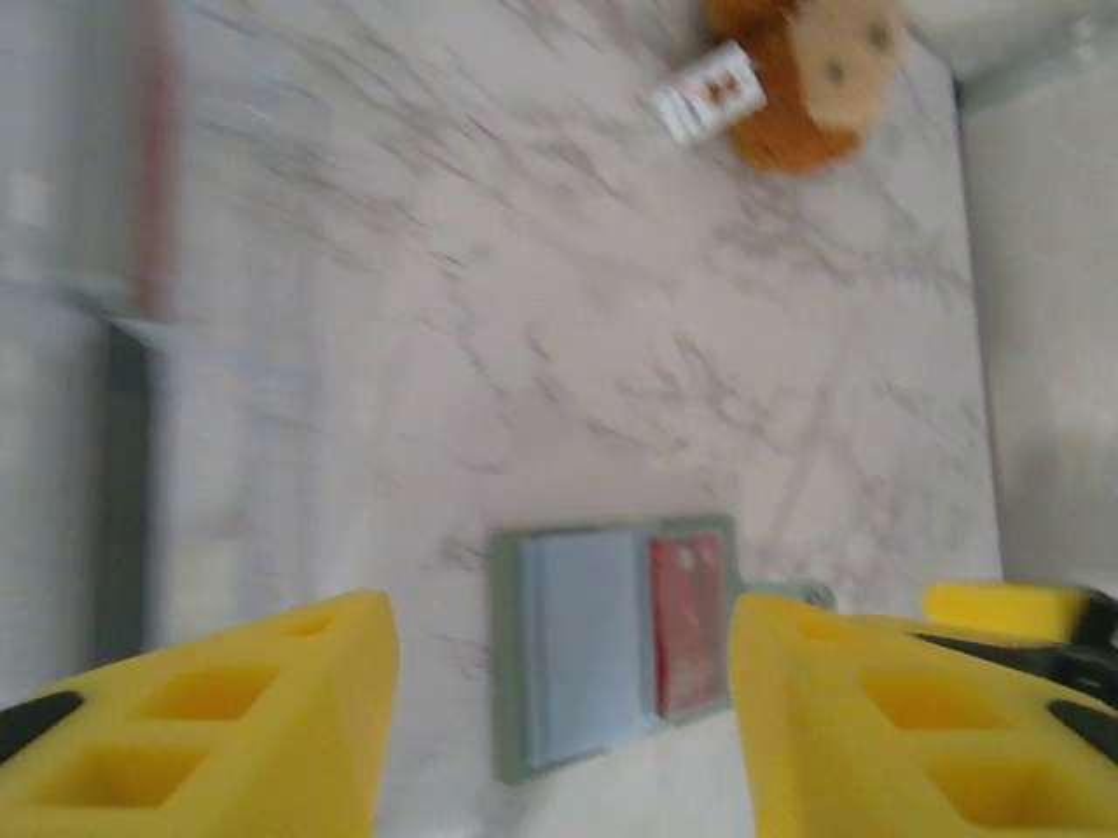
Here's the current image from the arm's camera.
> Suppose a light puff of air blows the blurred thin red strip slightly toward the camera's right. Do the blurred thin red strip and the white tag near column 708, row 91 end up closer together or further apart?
closer together
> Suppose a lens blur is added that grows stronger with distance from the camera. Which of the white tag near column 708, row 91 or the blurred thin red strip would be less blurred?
the blurred thin red strip
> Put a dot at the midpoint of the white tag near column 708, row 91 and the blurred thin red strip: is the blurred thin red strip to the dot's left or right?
left
